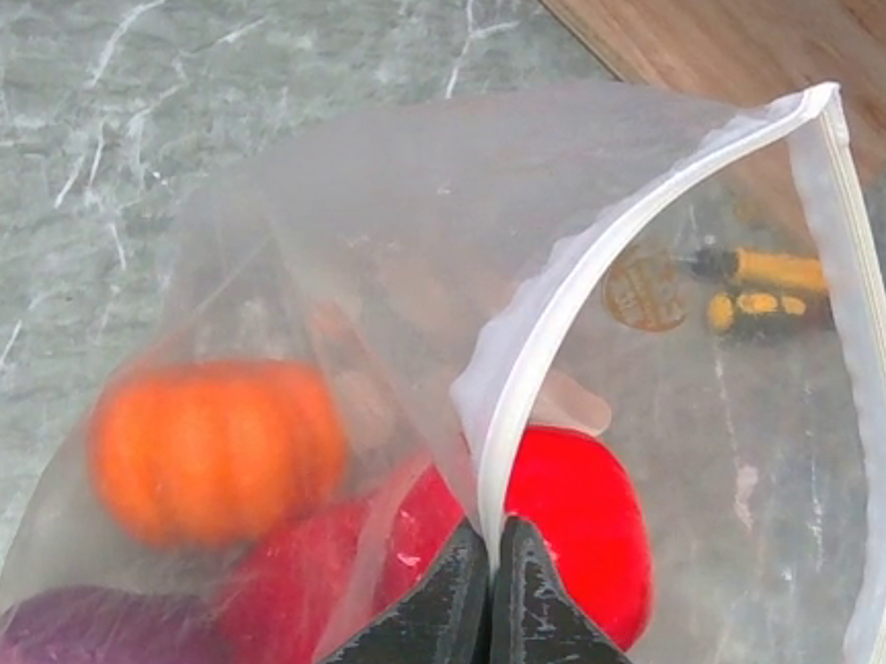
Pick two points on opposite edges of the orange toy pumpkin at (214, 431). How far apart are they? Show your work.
True size ≈ 5.8 cm
Opposite edges: (206, 364), (227, 541)
Size in the image = √((227 − 206)² + (541 − 364)²) = 178 px
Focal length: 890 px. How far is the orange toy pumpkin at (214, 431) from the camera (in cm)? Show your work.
Distance from the camera = focal length × true size ÷ size in the image = 890 × 5.8 ÷ 178 = 29.0 cm
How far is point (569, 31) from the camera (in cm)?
45.6
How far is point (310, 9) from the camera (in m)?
0.40
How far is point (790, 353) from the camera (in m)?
0.46
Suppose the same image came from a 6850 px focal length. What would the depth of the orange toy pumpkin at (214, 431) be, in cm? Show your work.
Distance from the camera = focal length × true size ÷ size in the image = 6850 × 5.8 ÷ 178 = 223.2 cm
